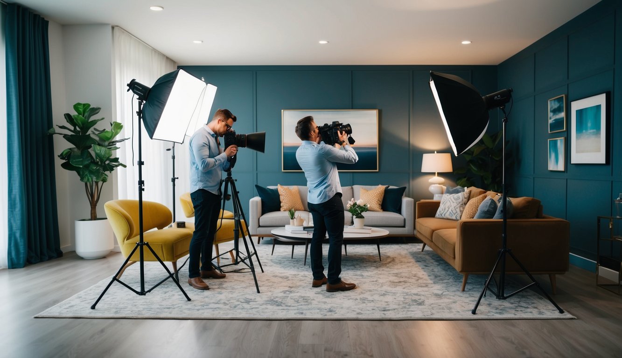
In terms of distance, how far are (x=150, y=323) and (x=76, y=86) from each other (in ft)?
11.2

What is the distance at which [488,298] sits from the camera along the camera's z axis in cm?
323

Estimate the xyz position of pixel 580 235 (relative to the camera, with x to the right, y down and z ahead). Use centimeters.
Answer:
(277, 58, 449)

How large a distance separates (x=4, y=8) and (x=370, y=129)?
4666 mm

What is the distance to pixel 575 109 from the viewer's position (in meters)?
4.55

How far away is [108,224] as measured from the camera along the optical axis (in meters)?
4.77

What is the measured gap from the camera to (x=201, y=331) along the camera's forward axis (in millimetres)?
2605

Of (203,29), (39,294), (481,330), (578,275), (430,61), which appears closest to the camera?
(481,330)

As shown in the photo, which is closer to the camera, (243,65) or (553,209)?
(553,209)

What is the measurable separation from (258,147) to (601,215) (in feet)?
10.8

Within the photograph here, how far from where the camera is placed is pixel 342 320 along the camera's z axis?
9.15ft

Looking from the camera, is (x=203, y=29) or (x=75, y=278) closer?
(x=75, y=278)

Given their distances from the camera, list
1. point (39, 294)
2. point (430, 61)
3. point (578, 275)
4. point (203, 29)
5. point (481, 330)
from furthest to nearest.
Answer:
point (430, 61)
point (203, 29)
point (578, 275)
point (39, 294)
point (481, 330)

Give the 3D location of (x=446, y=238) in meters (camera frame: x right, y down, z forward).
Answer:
(1.19, 0.52, 3.83)

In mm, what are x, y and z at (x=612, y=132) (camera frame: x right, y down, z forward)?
(2779, -432, 4020)

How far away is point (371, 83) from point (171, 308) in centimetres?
479

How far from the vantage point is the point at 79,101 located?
499 cm

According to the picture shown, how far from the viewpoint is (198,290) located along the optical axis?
3465 mm

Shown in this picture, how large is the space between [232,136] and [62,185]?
2.69m

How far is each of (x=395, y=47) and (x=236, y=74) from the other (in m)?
2.49

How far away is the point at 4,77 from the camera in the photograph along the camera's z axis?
4.16m

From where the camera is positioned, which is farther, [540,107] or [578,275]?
[540,107]

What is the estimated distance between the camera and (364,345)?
2.39 meters
